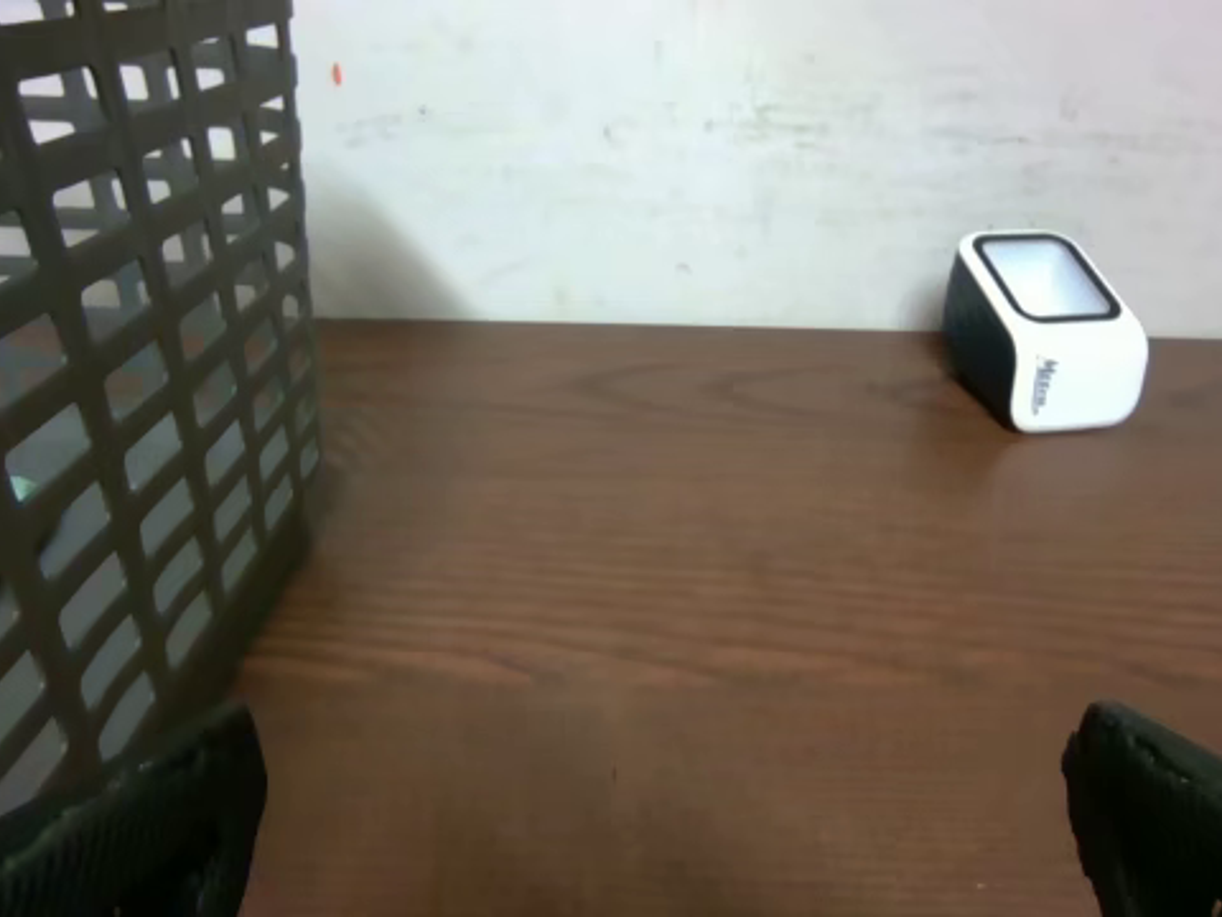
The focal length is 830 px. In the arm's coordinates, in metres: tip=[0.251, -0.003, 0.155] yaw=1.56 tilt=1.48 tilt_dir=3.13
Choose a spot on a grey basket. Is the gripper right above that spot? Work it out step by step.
Grey basket: at (82, 342)
Spot straight below the gripper: below the image
Gap right in the image ≈ -0.143 m
Gap up in the image ≈ 0.125 m
Image right, in the arm's axes = (cos(yaw), sin(yaw)) = (cos(1.56), sin(1.56)) = (0.011, 1.000)
Image up, in the arm's axes = (-sin(yaw), cos(yaw)) = (-1.000, 0.011)
Move = gap right · image right + gap up · image up = -0.143 · (0.011, 1.000) + 0.125 · (-1.000, 0.011) = (-0.127, -0.142) m
New position = tip + move = (0.251, -0.003) + (-0.127, -0.142) = (0.124, -0.145) m
Length of the move = √((-0.127)² + (-0.142)²) = 0.191 m
Lined up (within 0.02 m)? 0.191 ≥ 0.02, so no
